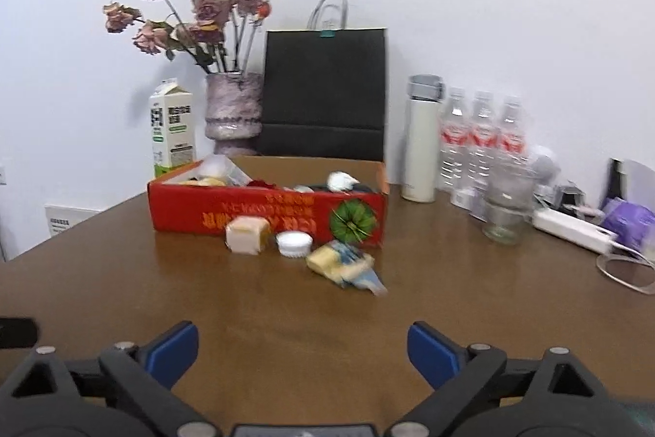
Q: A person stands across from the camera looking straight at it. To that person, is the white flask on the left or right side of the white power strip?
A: Right
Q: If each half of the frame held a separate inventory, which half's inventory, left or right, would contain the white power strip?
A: Right
